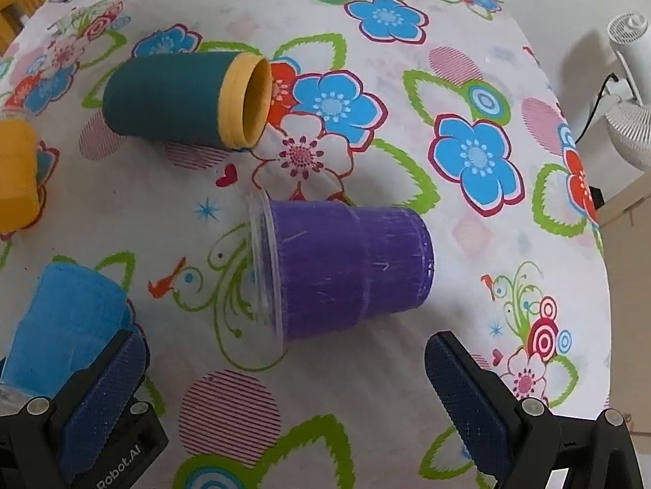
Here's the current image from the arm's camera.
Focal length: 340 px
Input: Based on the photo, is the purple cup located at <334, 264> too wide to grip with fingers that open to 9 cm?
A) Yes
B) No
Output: B
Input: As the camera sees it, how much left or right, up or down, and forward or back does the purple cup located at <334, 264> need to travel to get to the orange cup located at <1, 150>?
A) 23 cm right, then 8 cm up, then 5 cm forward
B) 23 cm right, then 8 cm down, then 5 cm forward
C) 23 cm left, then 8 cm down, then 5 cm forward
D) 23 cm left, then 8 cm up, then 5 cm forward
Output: D
